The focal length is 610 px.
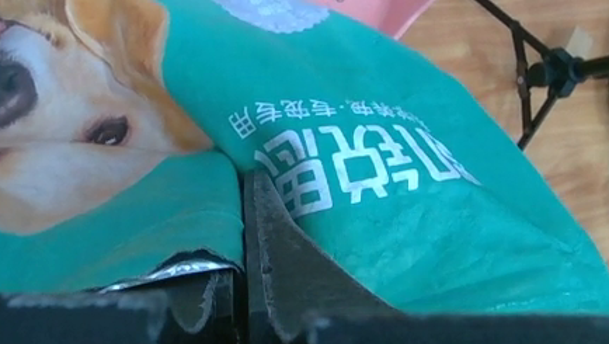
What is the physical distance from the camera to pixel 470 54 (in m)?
0.560

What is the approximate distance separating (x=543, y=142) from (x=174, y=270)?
0.565 meters

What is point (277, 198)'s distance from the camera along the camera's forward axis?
124 millimetres

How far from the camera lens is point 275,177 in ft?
0.455

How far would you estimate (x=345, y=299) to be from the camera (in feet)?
0.257

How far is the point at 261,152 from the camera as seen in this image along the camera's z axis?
0.466ft

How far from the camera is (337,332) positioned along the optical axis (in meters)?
0.035

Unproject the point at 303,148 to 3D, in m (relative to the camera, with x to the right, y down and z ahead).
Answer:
(-0.001, -0.006, 0.141)

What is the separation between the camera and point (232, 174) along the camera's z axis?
0.138 meters

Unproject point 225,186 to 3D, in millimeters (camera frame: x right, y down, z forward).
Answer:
(-17, 3, 129)

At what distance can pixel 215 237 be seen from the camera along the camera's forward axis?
9.9 centimetres

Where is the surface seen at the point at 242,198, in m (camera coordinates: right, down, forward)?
(-0.013, 0.005, 0.122)

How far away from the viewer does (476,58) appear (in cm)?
56.2
